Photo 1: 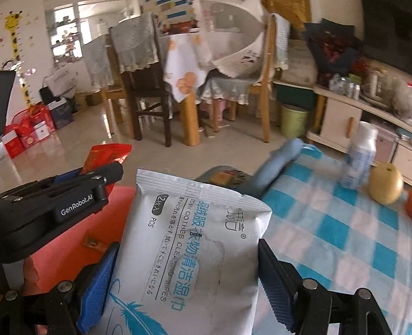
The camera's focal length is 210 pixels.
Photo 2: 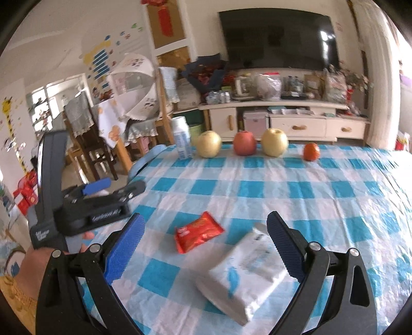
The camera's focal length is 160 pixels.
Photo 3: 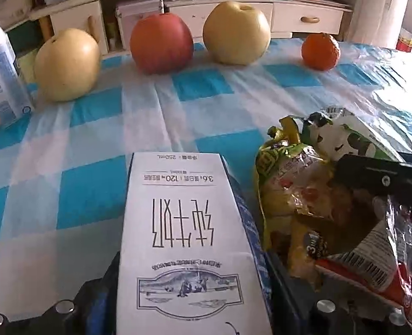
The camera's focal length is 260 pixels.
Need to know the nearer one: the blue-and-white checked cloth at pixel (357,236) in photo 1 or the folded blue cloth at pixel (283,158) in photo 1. The blue-and-white checked cloth
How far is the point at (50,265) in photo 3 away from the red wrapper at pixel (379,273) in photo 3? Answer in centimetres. Roughly 18.5 cm
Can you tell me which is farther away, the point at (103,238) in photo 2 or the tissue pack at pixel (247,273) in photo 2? The point at (103,238) in photo 2
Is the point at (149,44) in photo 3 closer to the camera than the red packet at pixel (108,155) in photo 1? Nope
